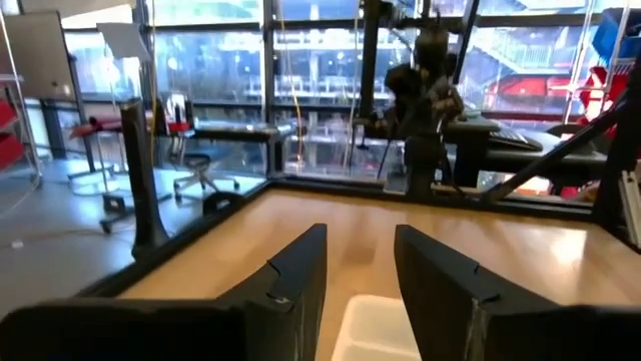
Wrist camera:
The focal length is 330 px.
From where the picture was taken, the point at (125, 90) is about 3.52m away.
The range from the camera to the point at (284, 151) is 2.37m.
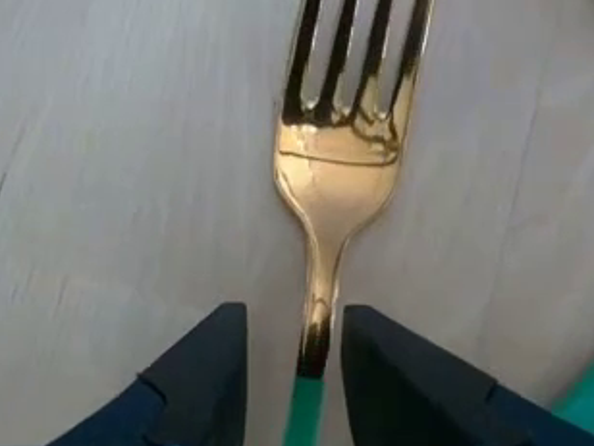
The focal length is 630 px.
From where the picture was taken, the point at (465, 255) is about 0.12m away.
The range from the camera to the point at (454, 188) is 0.12m.
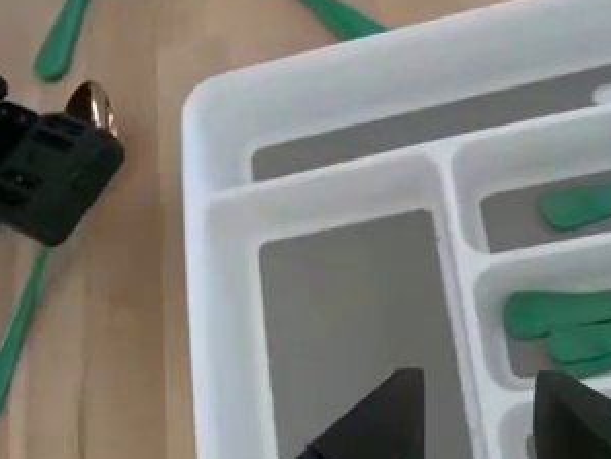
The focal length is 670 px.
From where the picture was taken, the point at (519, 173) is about 0.32m away.
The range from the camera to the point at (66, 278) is 0.40m.
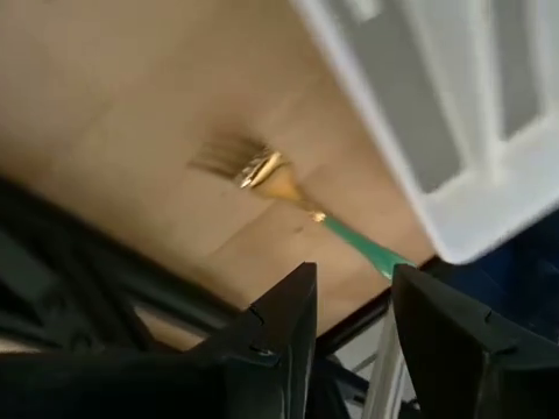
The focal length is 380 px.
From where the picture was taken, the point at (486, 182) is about 0.23m away.
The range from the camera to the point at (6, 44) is 0.15m.
